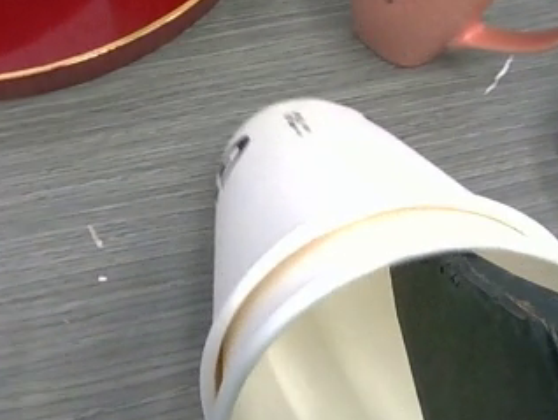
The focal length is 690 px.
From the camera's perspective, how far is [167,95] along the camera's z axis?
294mm

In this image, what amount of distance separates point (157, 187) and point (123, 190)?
0.014 m

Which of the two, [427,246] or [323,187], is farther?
[323,187]

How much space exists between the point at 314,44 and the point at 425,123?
0.199 feet

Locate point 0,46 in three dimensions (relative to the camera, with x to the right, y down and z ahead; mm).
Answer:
(-123, -72, 291)

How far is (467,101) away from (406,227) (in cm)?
18.5

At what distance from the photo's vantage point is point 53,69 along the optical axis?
266 mm

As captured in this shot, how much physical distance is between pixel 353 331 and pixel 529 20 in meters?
0.211

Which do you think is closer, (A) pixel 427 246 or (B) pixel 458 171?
(A) pixel 427 246

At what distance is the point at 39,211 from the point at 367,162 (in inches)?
6.11

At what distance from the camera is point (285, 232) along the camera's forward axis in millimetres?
138

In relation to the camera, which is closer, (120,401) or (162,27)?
(120,401)

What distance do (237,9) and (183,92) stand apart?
5.2 centimetres

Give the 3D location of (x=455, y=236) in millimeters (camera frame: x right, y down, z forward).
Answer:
(32, 5, 131)

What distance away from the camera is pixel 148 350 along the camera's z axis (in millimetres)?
247

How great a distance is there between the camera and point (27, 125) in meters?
0.284

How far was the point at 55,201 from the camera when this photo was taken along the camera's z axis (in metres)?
0.269

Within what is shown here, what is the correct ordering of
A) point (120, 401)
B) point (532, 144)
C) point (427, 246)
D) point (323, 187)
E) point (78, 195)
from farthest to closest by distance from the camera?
1. point (532, 144)
2. point (78, 195)
3. point (120, 401)
4. point (323, 187)
5. point (427, 246)

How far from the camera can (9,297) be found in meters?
0.252

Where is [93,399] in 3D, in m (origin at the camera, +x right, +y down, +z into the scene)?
(-0.064, 0.066, 0.239)

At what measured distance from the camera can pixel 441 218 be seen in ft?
0.448

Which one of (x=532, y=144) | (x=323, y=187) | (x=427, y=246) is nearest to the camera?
(x=427, y=246)

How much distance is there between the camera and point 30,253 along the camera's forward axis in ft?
0.851
